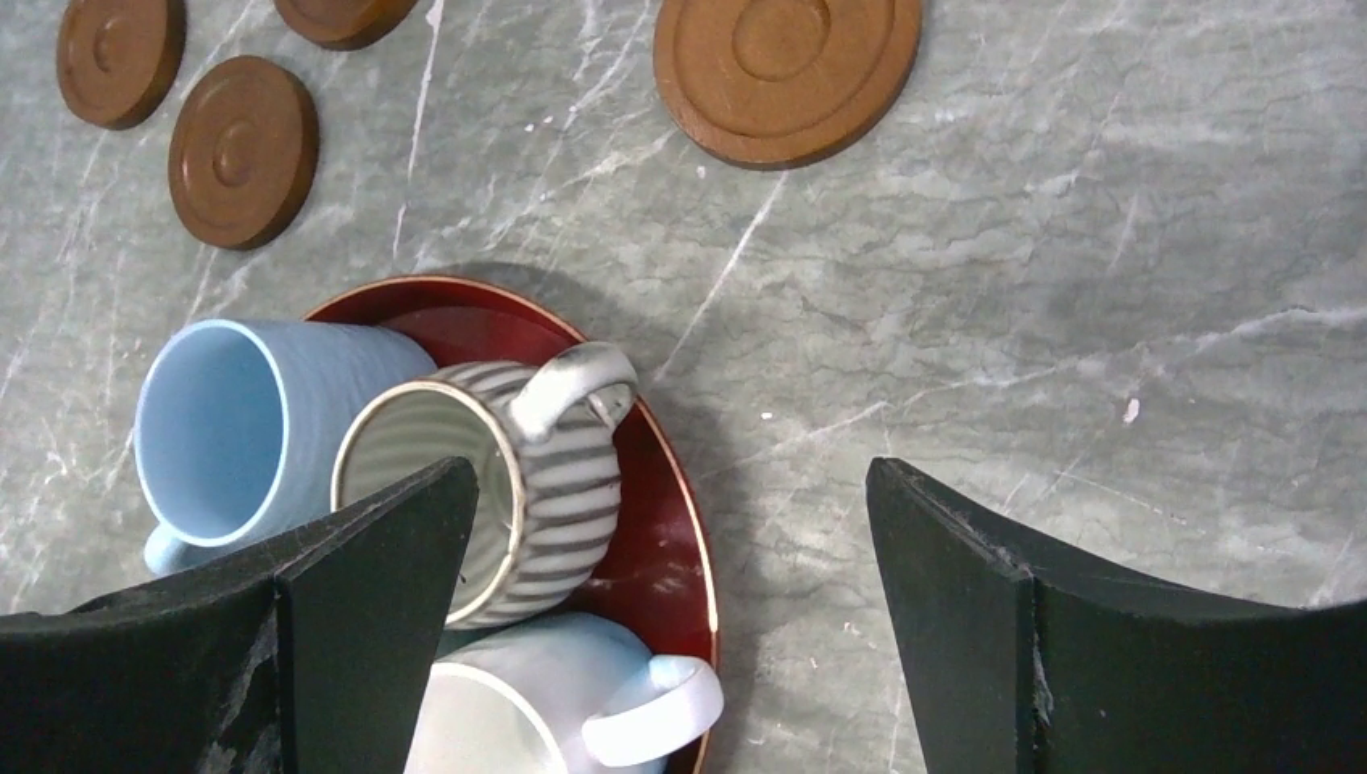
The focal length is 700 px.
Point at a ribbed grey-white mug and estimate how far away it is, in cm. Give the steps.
Location: (519, 418)
Endpoints: (470, 363), (515, 620)
Size in the image = √((515 - 470)² + (620 - 363)²) = 261 px
Real size ≈ 9.4 cm
Distance = focal length × real size / size in the image = 700 × 9.4 / 261 = 25.2 cm
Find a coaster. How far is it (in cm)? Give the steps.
Location: (781, 71)
Endpoints: (658, 84), (903, 84)
Size in the image = 903 - 658 = 245 px
Real size ≈ 10.2 cm
Distance = focal length × real size / size in the image = 700 × 10.2 / 245 = 29.1 cm
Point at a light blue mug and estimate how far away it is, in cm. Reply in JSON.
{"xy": [234, 362], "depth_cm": 29.5}
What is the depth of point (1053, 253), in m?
0.249
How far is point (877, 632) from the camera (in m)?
0.264
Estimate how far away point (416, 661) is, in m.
0.119
